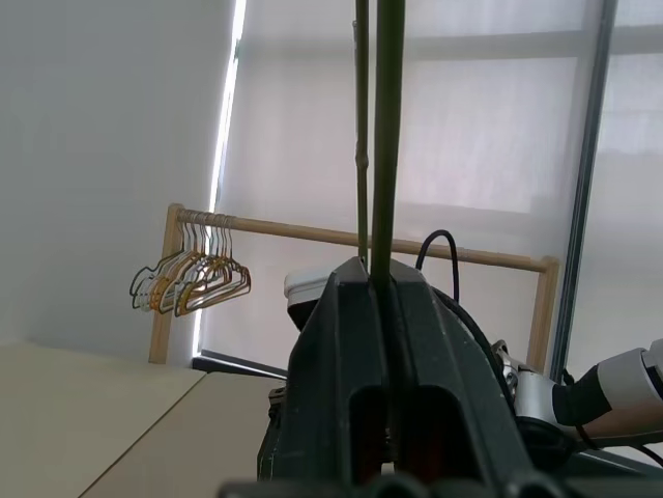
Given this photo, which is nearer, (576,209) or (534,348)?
(534,348)

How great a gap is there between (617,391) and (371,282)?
361mm

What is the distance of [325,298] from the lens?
0.076 meters

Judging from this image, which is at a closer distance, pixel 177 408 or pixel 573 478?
pixel 573 478

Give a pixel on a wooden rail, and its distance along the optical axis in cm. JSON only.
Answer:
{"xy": [342, 237], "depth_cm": 85.0}

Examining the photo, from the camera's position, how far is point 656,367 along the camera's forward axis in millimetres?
322

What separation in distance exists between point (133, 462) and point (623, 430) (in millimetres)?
510

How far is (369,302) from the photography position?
0.232 ft

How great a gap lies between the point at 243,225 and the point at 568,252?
988mm

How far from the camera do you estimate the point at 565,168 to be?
4.054 ft

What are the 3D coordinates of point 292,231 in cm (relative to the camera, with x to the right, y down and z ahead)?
(-7.9, -3.7, 85.5)

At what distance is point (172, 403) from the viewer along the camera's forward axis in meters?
0.652

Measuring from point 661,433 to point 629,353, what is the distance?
6.3 centimetres

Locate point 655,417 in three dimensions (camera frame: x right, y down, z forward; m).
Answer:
(0.254, 0.132, 0.316)

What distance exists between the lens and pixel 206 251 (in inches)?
33.88

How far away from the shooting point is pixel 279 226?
2.798 feet

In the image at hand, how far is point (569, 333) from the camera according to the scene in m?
1.239
